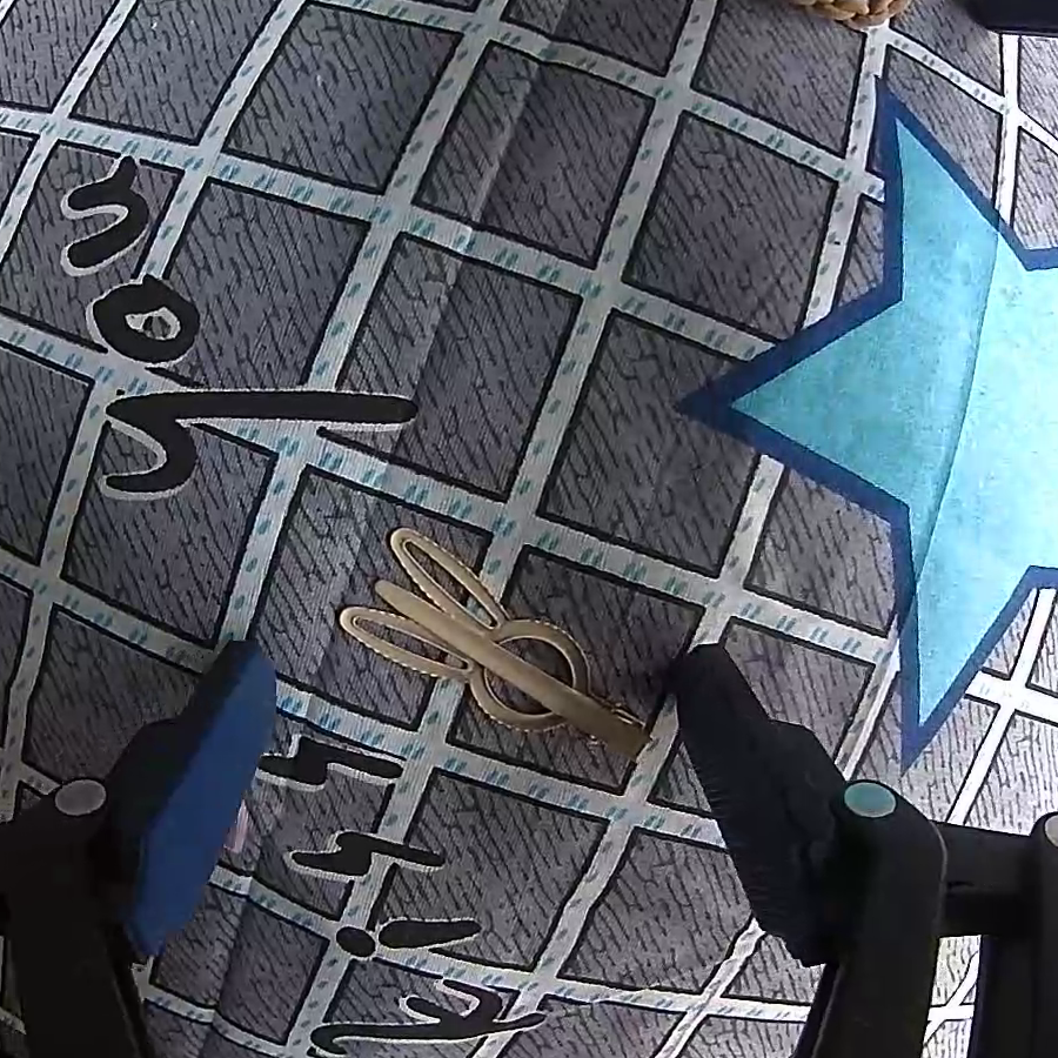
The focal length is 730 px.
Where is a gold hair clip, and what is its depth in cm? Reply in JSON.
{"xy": [469, 640], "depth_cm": 10.6}
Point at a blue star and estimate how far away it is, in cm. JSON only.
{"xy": [952, 396], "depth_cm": 10.5}
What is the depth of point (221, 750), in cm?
8.3
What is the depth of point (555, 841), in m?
0.10
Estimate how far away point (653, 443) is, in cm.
10.7
